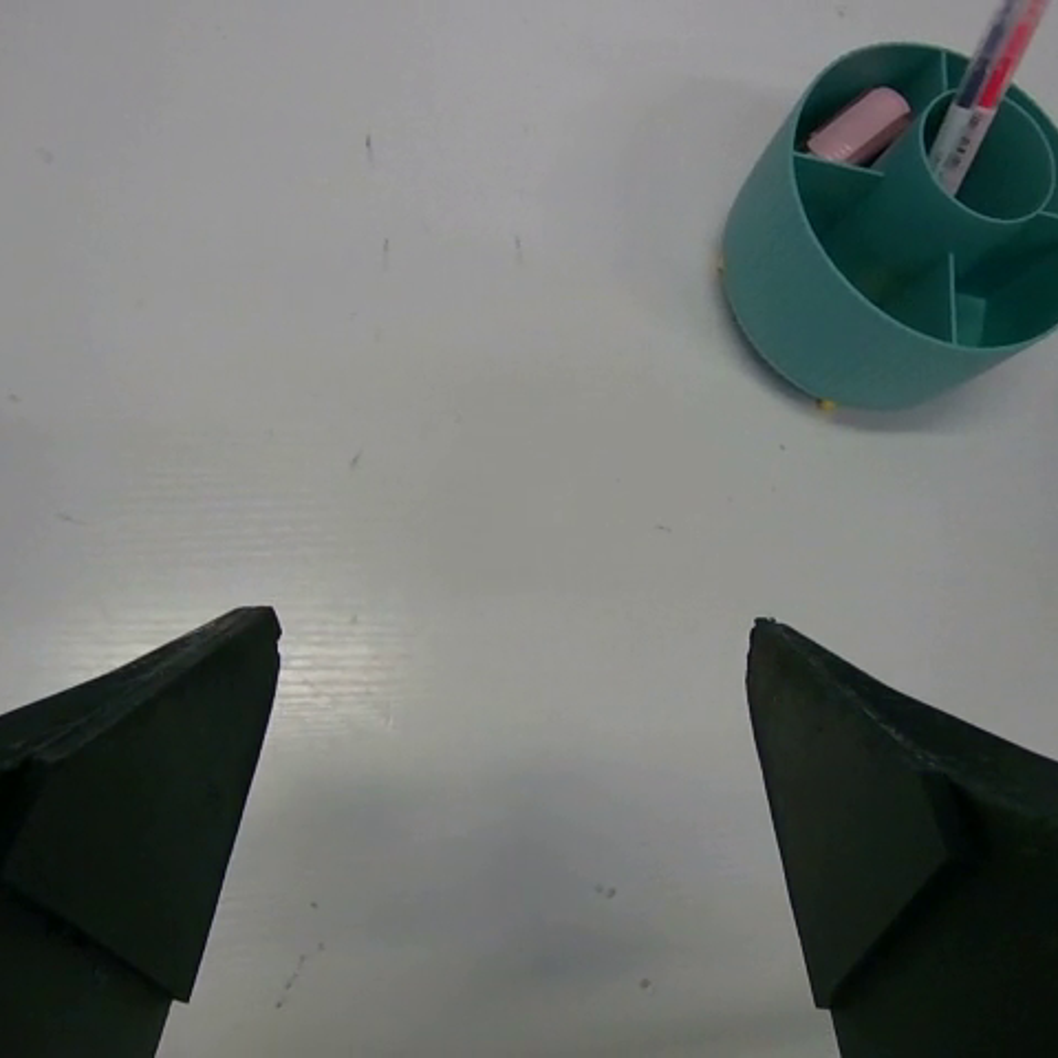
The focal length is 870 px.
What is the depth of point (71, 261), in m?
0.37
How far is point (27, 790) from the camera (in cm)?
7.9
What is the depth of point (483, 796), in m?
0.36
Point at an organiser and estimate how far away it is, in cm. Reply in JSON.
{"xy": [922, 285], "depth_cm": 36.9}
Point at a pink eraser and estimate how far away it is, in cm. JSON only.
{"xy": [873, 122], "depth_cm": 39.1}
